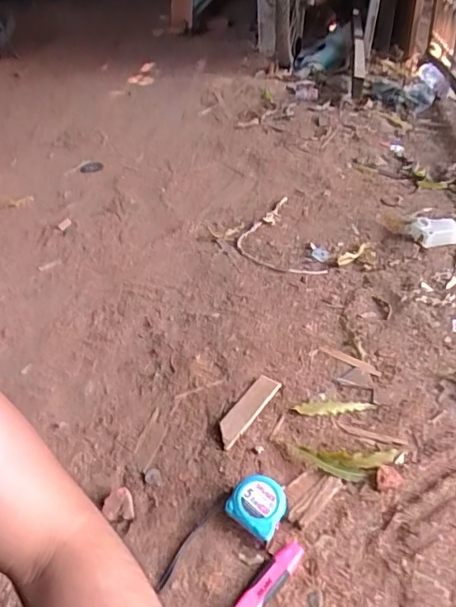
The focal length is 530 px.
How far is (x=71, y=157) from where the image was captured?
170.7cm

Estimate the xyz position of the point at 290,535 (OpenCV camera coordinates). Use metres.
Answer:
(0.073, 0.274, 0.617)

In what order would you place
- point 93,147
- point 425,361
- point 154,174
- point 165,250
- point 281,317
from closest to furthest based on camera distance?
point 425,361 → point 281,317 → point 165,250 → point 154,174 → point 93,147

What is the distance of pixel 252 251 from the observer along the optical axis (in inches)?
43.83

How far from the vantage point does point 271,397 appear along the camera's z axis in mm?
783

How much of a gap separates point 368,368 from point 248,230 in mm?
459

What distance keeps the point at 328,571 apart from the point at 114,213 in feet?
3.194

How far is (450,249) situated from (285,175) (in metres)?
0.508

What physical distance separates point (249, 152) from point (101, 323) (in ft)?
2.803

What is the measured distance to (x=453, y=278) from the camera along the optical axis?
996 mm

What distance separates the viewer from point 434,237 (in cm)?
108.8

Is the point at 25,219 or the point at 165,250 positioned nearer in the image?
the point at 165,250

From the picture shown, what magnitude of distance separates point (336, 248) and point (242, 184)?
406 mm

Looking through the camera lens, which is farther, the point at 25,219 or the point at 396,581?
the point at 25,219

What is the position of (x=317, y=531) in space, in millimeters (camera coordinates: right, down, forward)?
(107, 272, 621)

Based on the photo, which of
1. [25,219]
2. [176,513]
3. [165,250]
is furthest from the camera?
[25,219]

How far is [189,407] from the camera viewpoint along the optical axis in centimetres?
79.1

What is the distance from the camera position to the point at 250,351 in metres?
0.867

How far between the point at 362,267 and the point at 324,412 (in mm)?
393

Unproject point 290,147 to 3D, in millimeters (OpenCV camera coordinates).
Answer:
(186, -468, 1578)

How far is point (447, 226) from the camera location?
3.588 ft

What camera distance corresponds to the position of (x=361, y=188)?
136.4cm

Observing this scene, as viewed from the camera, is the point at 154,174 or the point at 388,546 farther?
the point at 154,174
